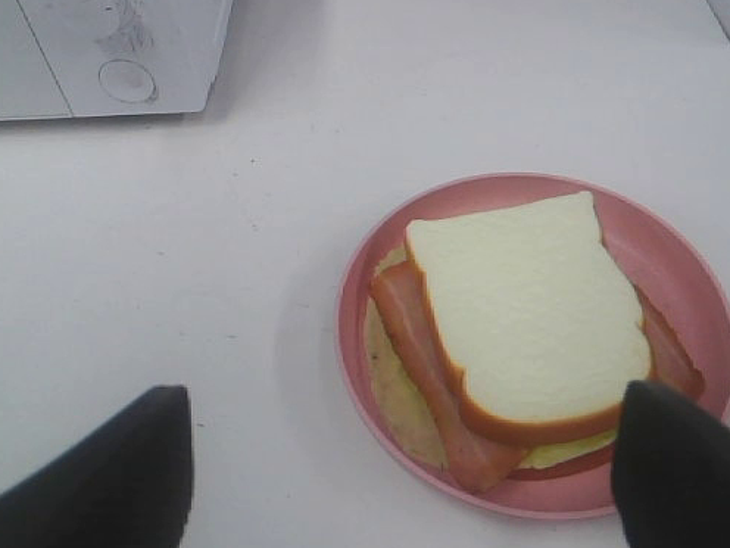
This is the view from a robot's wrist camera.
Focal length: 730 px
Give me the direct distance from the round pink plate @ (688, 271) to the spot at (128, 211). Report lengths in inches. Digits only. 13.7
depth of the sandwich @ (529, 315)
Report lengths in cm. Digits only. 35.8
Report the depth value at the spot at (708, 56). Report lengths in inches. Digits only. 21.9
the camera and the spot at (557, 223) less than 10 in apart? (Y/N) N
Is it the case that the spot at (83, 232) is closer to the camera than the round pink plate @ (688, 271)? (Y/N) N
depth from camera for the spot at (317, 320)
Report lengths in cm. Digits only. 42.9
